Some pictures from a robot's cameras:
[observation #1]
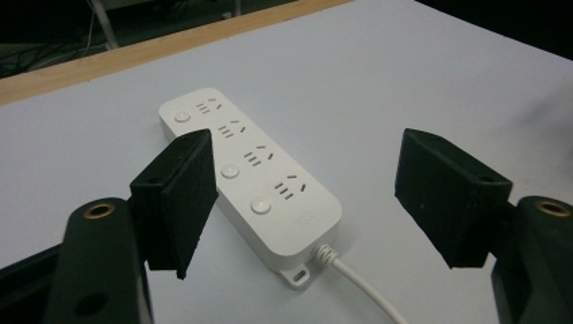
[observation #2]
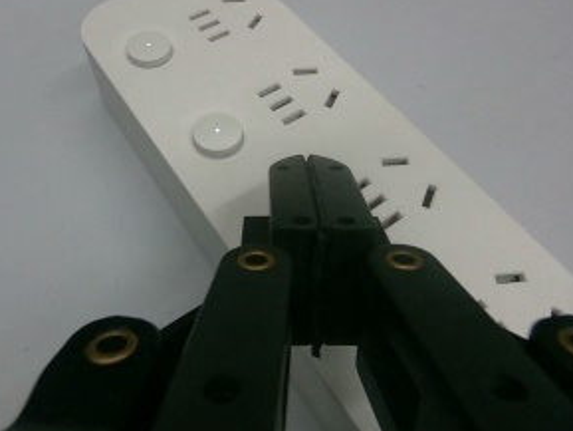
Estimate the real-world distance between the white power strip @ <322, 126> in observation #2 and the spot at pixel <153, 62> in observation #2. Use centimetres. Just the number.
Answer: 5.7
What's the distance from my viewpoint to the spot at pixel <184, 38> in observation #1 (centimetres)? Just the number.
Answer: 47.4
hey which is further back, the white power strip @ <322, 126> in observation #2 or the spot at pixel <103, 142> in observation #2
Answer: spot at pixel <103, 142> in observation #2
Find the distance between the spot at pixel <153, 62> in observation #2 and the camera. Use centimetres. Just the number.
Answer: 13.4
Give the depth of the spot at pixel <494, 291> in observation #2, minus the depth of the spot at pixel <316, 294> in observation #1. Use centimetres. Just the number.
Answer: -10.4
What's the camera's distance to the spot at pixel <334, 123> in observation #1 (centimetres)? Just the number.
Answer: 33.6
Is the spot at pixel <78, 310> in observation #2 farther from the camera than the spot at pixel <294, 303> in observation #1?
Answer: No.
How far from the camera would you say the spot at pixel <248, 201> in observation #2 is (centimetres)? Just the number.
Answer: 11.4
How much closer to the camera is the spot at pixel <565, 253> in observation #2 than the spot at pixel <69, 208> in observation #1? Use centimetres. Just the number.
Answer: 10.0
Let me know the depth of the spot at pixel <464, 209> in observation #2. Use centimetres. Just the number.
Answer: 11.7
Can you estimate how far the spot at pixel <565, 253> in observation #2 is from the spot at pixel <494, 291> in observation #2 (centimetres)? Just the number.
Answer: 6.1
